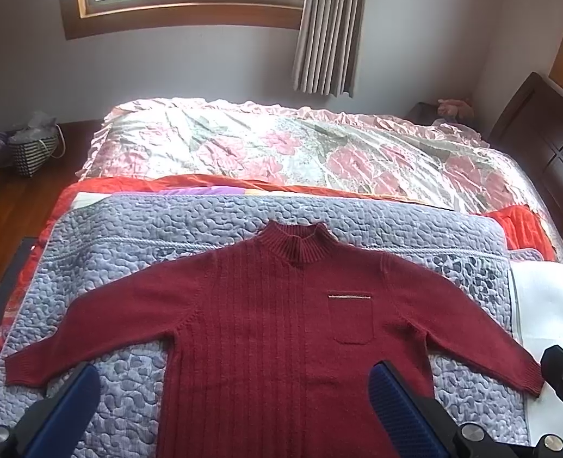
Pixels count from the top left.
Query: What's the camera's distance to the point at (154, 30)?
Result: 1.61 m
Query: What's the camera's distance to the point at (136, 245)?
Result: 0.66 m
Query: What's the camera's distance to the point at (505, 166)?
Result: 1.27 m
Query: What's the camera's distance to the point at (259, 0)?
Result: 1.60 m
